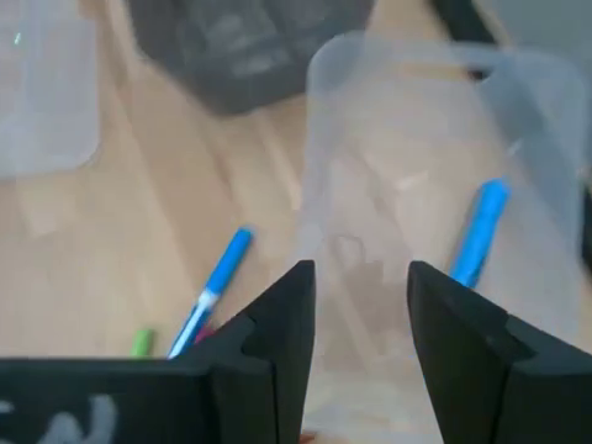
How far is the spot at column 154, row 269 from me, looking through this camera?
28.5 cm

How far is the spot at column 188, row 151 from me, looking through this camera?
29.8 cm

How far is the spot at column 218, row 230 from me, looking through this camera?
28.5 cm

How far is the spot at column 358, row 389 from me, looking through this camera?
25.6 cm

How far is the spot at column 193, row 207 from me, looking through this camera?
29.0 cm

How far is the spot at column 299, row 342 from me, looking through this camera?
7.7 cm

